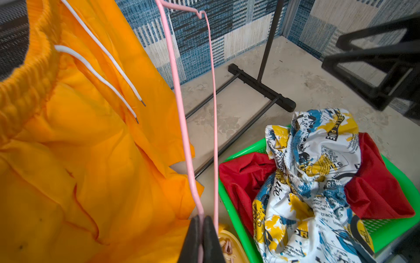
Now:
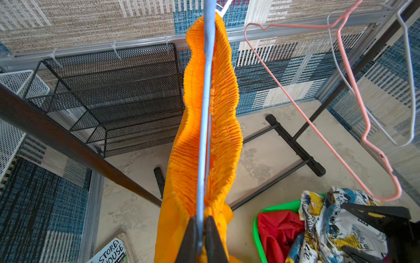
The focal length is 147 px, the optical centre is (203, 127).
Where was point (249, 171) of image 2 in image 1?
[216, 128]
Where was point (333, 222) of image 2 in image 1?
[302, 150]
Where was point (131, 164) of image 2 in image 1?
hidden
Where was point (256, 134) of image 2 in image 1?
[219, 88]
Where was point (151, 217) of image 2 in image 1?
hidden
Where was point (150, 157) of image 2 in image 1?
hidden
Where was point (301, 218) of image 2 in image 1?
[270, 157]
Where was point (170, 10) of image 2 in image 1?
out of view
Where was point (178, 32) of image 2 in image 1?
out of view
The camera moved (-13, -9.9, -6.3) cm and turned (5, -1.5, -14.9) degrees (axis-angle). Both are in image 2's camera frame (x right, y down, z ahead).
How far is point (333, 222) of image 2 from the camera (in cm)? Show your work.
Same point in image 1: (302, 150)
Lens distortion: small, but non-square pixels can throw off triangulation
Depth by eye ~ 37.5 cm
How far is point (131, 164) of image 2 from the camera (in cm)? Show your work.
Same point in image 1: hidden, so can't triangulate
Depth by eye ~ 57.9 cm
